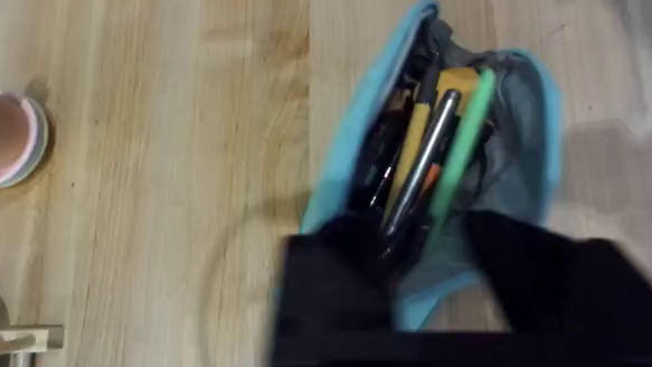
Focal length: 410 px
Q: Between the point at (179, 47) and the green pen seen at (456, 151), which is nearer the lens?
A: the green pen seen at (456, 151)
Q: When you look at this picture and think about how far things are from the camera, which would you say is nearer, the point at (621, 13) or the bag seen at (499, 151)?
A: the bag seen at (499, 151)
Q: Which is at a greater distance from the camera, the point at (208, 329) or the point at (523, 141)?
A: the point at (208, 329)
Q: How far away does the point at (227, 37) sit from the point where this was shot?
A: 32.9 cm
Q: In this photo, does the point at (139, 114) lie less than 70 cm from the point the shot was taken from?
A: yes
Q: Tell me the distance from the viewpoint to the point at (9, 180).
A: 31.6 cm
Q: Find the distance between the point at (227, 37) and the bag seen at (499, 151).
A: 22.5 cm
